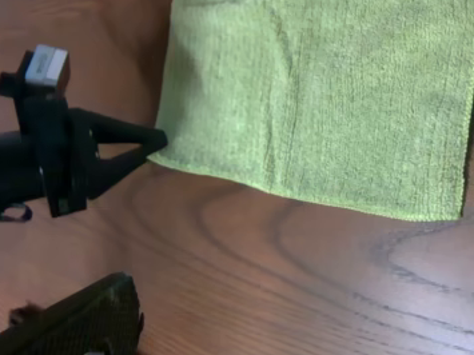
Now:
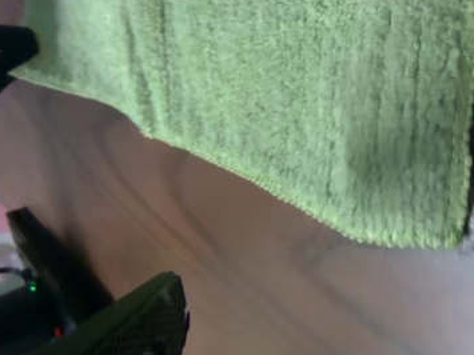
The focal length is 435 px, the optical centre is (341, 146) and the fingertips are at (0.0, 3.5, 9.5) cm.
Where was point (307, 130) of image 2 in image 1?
[385, 176]
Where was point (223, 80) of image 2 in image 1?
[332, 157]
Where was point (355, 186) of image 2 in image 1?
[416, 192]
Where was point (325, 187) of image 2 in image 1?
[395, 201]
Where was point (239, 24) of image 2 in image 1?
[349, 130]
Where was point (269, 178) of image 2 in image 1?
[358, 204]
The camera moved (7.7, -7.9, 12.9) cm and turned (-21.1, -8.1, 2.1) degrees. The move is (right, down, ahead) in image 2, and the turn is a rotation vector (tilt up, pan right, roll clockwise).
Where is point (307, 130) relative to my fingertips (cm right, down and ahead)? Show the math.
Same point in image 1: (385, 176)
Lens distortion: small
With the camera's turn undone = (385, 176) rotated by (21.1, 8.1, -2.1) degrees = (451, 7)
Shift in x = 451 - 307 = 144 px
Pixels from centre = 451 - 341 = 110 px
Depth = (focal length * move right - pixels from centre * move ahead) / shift = (435 * 7.7 - 110 * 12.9) / 144 = (3349.5 - 1419) / 144 = 1930.5 / 144 = 13.4 cm
Right of the camera = (x - centre x) * depth / focal length = (307 - 341) * 13.4 / 435 = -1.0 cm
Down from the camera = (y - centre y) * depth / focal length = (130 - 146) * 13.4 / 435 = -0.5 cm
From the fingertips = (right, down, depth) - fingertips = (-1.0, -0.5, 13.4) - (0.0, 3.5, 9.5) = (-1.0, -4.0, 3.9) cm
Between the fingers? no
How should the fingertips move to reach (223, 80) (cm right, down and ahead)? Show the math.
Same point in image 1: (332, 157)
Lens distortion: small
With the camera's turn undone = (332, 157) rotated by (21.1, 8.1, -2.1) degrees = (393, -11)
Shift in x = 393 - 223 = 170 px
Pixels from centre = 393 - 341 = 52 px
Depth = (focal length * move right - pixels from centre * move ahead) / shift = (435 * 7.7 - 52 * 12.9) / 170 = (3349.5 - 670.8) / 170 = 2678.7 / 170 = 15.8 cm
Right of the camera = (x - centre x) * depth / focal length = (223 - 341) * 15.8 / 435 = -4.3 cm
Down from the camera = (y - centre y) * depth / focal length = (80 - 146) * 15.8 / 435 = -2.4 cm
From the fingertips = (right, down, depth) - fingertips = (-4.3, -2.4, 15.8) - (0.0, 3.5, 9.5) = (-4.3, -5.9, 6.3) cm
Between the fingers? no
